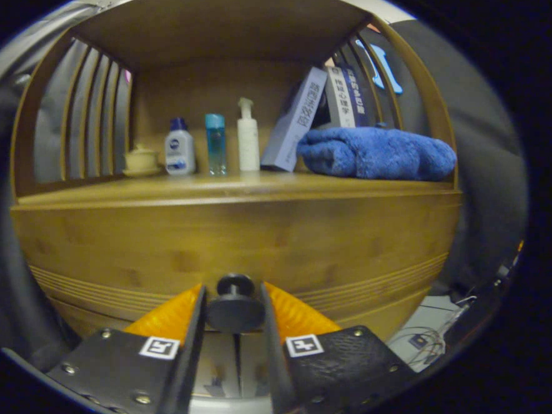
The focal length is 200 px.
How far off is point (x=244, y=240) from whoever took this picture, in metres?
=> 0.138 m
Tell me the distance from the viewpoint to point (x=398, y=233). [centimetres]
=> 16.7 cm
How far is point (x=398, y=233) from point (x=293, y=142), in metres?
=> 0.232 m
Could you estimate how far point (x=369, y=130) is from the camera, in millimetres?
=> 172 mm
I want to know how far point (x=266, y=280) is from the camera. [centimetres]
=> 14.7 cm
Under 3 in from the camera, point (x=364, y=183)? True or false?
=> False
